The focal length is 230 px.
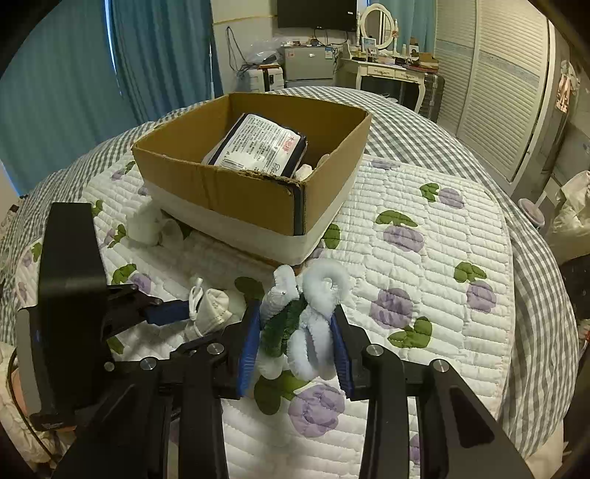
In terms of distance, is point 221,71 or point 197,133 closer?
point 197,133

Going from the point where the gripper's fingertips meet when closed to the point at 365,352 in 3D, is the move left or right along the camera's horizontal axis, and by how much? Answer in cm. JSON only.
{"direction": "right", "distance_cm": 2.4}

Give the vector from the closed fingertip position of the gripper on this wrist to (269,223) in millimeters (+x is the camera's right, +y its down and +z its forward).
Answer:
(-19, -54, 37)

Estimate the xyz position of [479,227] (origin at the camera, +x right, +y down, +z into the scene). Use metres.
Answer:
(0.247, -0.027, 0.230)

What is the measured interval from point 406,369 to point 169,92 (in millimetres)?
2400

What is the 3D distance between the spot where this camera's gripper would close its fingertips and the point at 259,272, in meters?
0.10

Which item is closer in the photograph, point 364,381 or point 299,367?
point 364,381

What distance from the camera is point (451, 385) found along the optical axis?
0.165 ft

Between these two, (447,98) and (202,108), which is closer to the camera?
(202,108)

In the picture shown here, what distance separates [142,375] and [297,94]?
672mm

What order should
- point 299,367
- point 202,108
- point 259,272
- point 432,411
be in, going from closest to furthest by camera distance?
1. point 432,411
2. point 299,367
3. point 259,272
4. point 202,108

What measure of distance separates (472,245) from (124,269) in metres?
0.43

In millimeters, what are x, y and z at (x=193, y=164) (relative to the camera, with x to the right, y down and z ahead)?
(-76, -62, 152)

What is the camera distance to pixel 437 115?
5.775 feet

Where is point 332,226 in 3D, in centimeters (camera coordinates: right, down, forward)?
(4.3, -2.3, 25.3)

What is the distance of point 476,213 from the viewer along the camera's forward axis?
0.24 metres

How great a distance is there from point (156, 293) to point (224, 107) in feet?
0.91

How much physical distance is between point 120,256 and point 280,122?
28.5 cm

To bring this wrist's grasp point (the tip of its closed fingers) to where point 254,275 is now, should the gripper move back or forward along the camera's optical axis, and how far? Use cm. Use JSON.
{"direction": "forward", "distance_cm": 8.8}

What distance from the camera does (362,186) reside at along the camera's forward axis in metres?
0.29

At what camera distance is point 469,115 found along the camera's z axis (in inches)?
56.81

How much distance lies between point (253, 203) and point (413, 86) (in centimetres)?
242.8

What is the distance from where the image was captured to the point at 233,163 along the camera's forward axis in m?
0.20

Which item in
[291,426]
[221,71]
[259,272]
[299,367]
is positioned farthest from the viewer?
[221,71]

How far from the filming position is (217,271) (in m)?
0.22

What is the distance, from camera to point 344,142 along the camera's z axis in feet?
0.55

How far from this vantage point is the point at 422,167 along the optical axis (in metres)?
0.32
